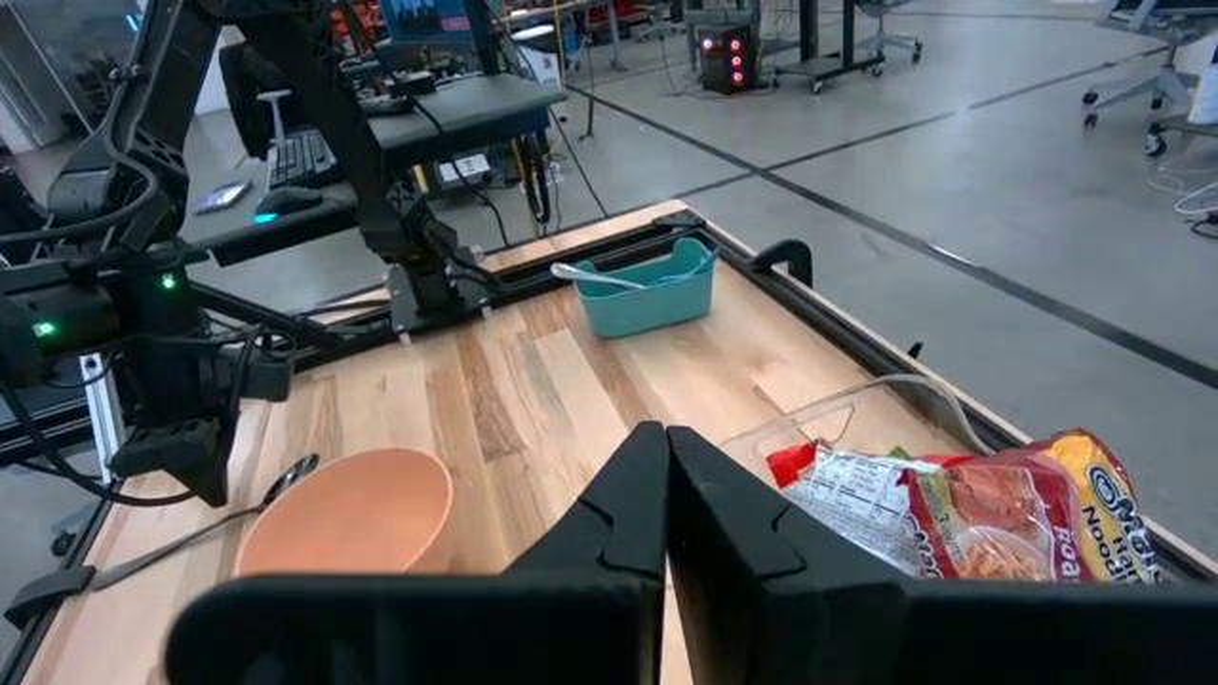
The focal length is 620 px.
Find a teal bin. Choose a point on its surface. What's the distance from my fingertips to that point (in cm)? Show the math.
Where the fingertips would meet: at (670, 450), depth ≈ 10.9 cm
Teal bin: at (628, 313), depth ≈ 68.0 cm
Forward = object depth − fingertip depth = 68.0 − 10.9 = 57.1 cm
Right of the fingertips ≈ 1.0 cm
Down from the fingertips ≈ -5.4 cm
Total distance = √(forward² + right² + down²) = √(57.1² + 1.0² + (-5.4)²) = 57.4 cm
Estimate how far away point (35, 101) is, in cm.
492.9
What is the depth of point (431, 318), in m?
0.784
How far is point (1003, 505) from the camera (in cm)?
27.5
